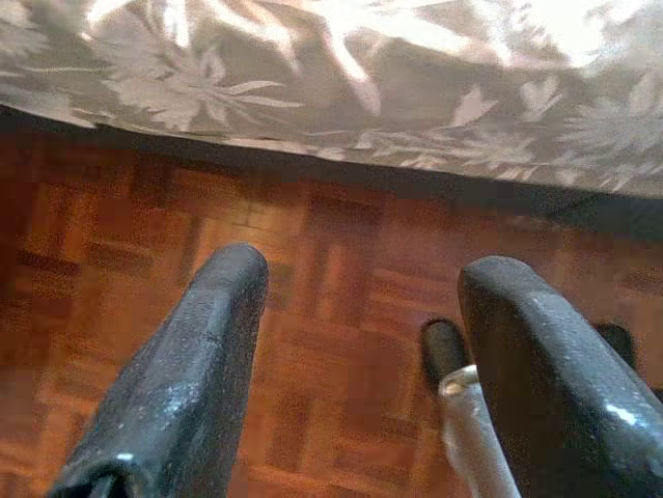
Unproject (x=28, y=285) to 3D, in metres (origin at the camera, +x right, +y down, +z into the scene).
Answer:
(-0.586, 0.071, 0.807)

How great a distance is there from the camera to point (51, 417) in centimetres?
77.8

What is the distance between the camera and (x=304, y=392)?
696 mm

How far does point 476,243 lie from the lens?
695 mm

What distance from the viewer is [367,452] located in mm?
681

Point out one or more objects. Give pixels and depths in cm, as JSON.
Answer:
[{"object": "parquet floor", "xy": [135, 270], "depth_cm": 76.4}]

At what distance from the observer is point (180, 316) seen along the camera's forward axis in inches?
2.63

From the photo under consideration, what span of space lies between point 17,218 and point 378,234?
27.94 inches

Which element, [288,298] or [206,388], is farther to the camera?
[288,298]

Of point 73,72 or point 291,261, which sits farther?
point 291,261

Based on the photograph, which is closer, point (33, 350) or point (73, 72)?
point (73, 72)

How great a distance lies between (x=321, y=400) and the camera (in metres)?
0.69

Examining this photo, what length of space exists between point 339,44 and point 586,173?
272mm

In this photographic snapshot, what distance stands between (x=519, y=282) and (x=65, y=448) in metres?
0.94

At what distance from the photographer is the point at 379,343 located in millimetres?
696

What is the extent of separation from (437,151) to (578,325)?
374 millimetres

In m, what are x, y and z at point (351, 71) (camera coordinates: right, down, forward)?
(0.015, -0.140, 0.328)

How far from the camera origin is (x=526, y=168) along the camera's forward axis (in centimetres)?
41.8
